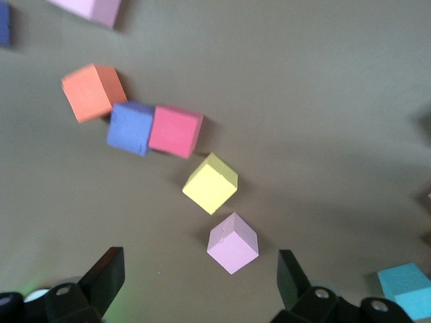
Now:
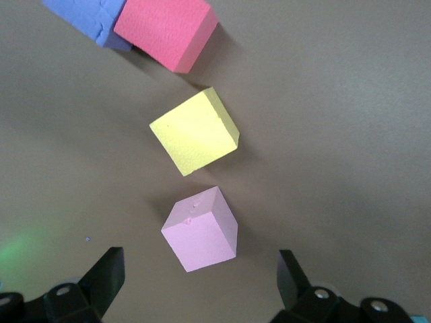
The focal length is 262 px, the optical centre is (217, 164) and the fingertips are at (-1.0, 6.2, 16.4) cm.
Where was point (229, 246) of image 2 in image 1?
[253, 249]
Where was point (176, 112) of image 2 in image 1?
[194, 177]
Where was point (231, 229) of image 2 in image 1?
[251, 238]
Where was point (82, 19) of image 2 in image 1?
[130, 145]
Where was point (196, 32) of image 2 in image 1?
[194, 134]
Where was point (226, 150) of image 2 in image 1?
[231, 192]
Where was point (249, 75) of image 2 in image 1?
[232, 138]
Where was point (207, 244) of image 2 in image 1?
[238, 252]
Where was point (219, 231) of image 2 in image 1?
[243, 242]
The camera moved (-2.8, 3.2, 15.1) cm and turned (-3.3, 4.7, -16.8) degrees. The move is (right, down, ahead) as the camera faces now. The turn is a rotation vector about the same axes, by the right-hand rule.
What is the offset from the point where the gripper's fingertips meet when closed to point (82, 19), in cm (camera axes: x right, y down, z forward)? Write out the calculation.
Same point in image 1: (130, 145)
Lens distortion: small
Without the rotation = (130, 145) rotated by (3.3, -4.7, 16.8) degrees = (117, 101)
Parallax in y = 101 − 19 = 82 px
Pixels from centre = 101 − 164 = -63 px
Depth = (focal length × move down − pixels from centre × move ahead) ÷ parallax = (262 × 3.2 − (-63) × 15.1) ÷ 82 = (838.4 − (-951.3)) ÷ 82 = 1789.7 ÷ 82 = 21.8 cm
Right of the camera ≈ -11.4 cm
Down from the camera ≈ -12.3 cm
Offset = (right, down, depth) − fingertips = (-11.4, -12.3, 21.8) − (-1.0, 6.2, 16.4) = (-10.4, -18.5, 5.4) cm
Would the fingertips close on that exact spot? no
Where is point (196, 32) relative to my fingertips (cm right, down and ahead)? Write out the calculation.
Same point in image 1: (194, 134)
Lens distortion: small
Without the rotation = (194, 134) rotated by (3.3, -4.7, 16.8) degrees = (184, 110)
Parallax in y = 110 − 32 = 78 px
Pixels from centre = 110 − 164 = -54 px
Depth = (focal length × move down − pixels from centre × move ahead) ÷ parallax = (262 × 3.2 − (-54) × 15.1) ÷ 78 = (838.4 − (-815.4)) ÷ 78 = 1653.8 ÷ 78 = 21.2 cm
Right of the camera = (x − centre x) × depth ÷ focal length = (196 − 217) × 21.2 ÷ 262 = -1.7 cm
Down from the camera = (y − centre y) × depth ÷ focal length = (32 − 164) × 21.2 ÷ 262 = -10.7 cm
Offset = (right, down, depth) − fingertips = (-1.7, -10.7, 21.2) − (-1.0, 6.2, 16.4) = (-0.7, -16.9, 4.8) cm
Would the fingertips close on that exact spot? no
